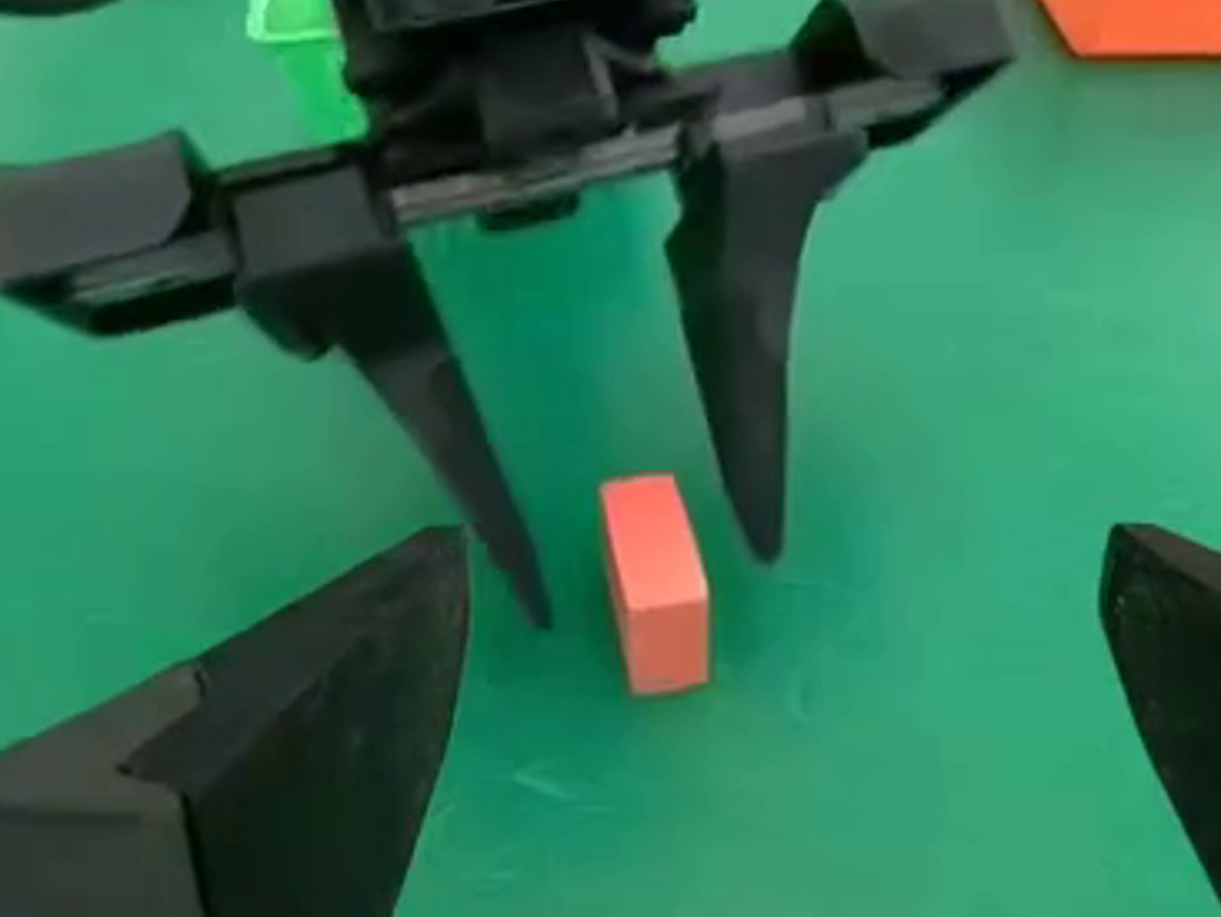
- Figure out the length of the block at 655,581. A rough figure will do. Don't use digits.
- forty-two millimetres
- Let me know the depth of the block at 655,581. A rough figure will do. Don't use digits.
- one hundred ninety-four millimetres
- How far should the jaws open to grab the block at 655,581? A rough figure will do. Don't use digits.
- seventeen millimetres
